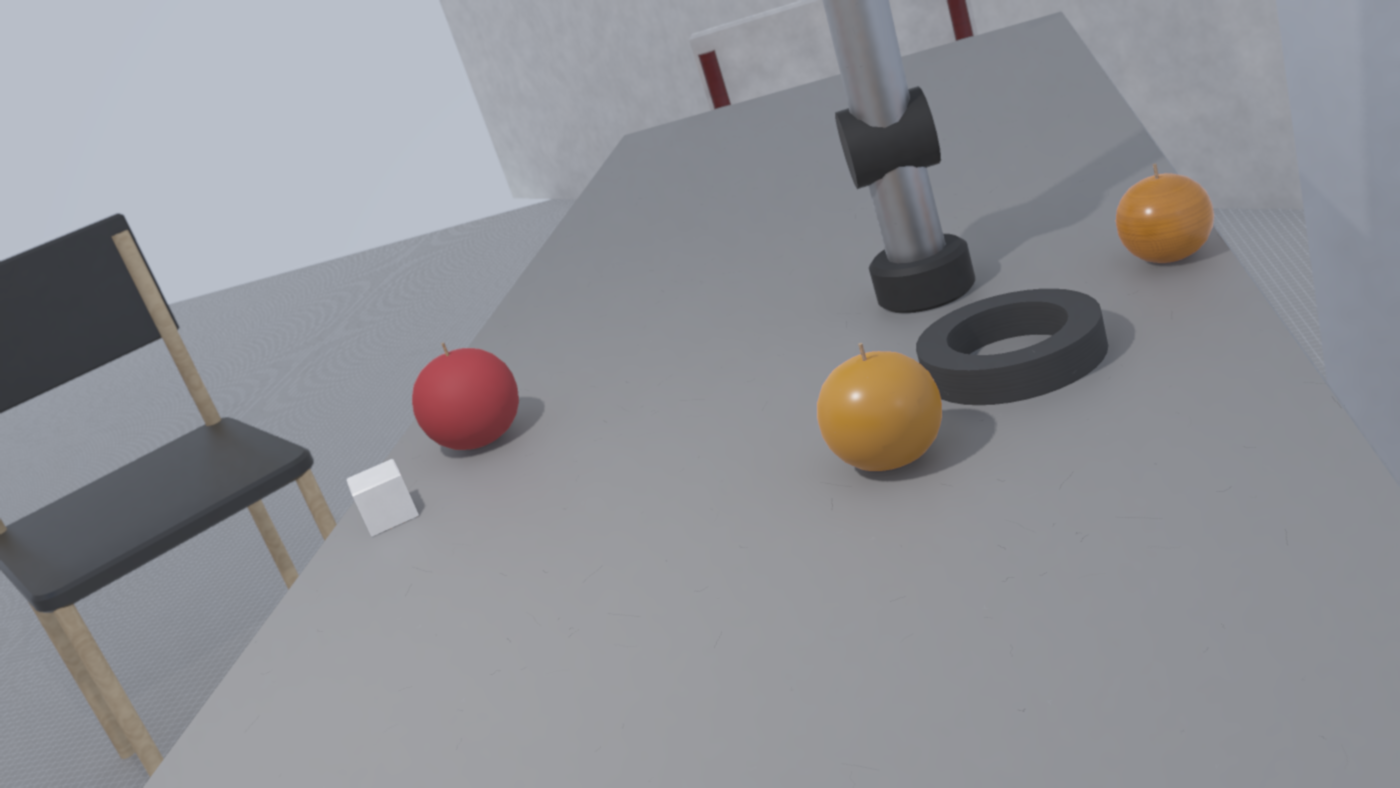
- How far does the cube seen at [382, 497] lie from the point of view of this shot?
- 88.1 cm
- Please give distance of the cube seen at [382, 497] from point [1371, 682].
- 60.9 cm
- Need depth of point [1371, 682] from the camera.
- 48.8 cm
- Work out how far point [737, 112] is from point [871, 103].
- 94.1 cm
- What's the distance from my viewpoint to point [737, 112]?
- 181.7 cm
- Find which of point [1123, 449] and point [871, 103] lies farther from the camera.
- point [871, 103]
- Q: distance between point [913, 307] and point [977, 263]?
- 9.1 cm
